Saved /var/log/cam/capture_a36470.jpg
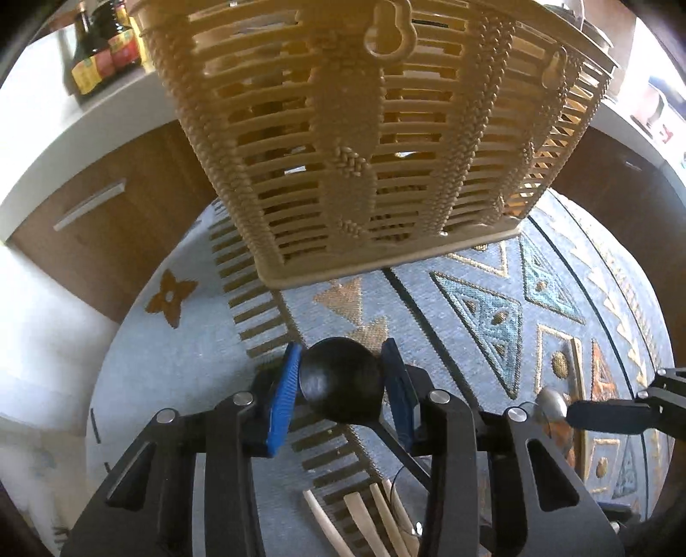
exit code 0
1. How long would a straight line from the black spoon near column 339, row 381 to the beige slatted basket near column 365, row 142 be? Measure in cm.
9.3
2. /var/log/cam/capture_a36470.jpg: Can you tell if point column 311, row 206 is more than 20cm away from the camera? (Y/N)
N.
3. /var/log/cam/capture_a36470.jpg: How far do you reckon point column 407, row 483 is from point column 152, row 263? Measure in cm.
38.0
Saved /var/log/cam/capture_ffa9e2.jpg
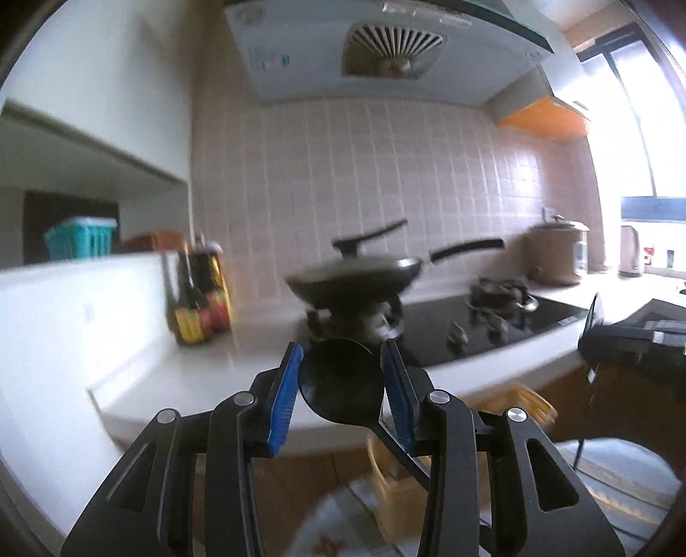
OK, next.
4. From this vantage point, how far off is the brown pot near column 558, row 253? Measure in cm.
73.2
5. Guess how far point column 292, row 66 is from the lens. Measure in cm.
57.8
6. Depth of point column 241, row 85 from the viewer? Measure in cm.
72.4
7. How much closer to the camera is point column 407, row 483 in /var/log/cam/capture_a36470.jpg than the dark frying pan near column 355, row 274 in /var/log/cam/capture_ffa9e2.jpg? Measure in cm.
36.2
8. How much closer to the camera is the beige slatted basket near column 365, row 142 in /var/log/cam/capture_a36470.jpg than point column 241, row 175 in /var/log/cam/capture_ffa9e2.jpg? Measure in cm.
70.9
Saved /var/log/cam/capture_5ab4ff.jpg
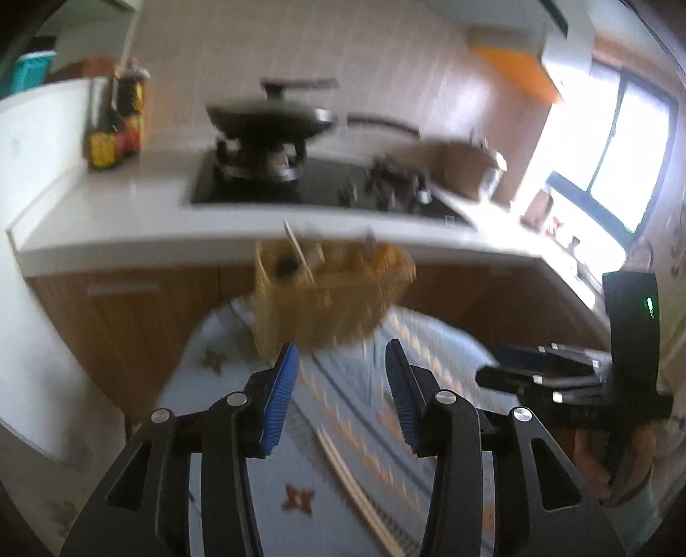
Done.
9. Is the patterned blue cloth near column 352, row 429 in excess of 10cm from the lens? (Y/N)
Y.
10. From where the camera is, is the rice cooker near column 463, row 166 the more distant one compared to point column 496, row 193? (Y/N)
N.
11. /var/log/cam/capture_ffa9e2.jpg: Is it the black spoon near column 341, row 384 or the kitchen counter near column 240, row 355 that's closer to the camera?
black spoon
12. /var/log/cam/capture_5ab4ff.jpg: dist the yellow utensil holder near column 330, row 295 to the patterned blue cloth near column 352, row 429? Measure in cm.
16.9
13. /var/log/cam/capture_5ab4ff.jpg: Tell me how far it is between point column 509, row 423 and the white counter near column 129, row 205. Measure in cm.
51.7
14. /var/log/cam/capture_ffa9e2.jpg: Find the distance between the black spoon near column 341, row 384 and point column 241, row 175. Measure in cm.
85.7
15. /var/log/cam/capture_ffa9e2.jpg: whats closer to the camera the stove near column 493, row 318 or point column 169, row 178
stove near column 493, row 318
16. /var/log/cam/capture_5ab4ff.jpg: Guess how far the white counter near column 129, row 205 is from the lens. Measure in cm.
32.1
